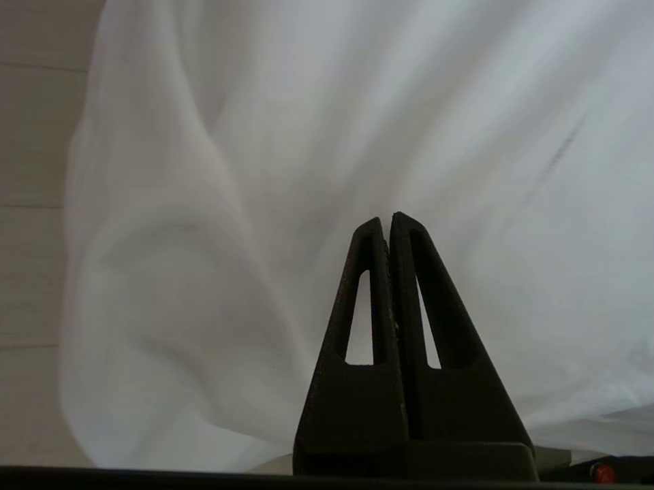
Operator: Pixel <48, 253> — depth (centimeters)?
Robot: Maybe 66.0 cm.
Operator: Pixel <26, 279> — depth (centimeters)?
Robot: Maybe 65.4 cm.
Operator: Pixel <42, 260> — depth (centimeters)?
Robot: Maybe 65.9 cm.
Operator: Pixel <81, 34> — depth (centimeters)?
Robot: Maybe 66.7 cm.
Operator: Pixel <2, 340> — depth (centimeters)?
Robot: Maybe 64.5 cm.
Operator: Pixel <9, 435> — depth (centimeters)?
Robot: Maybe 64.8 cm.
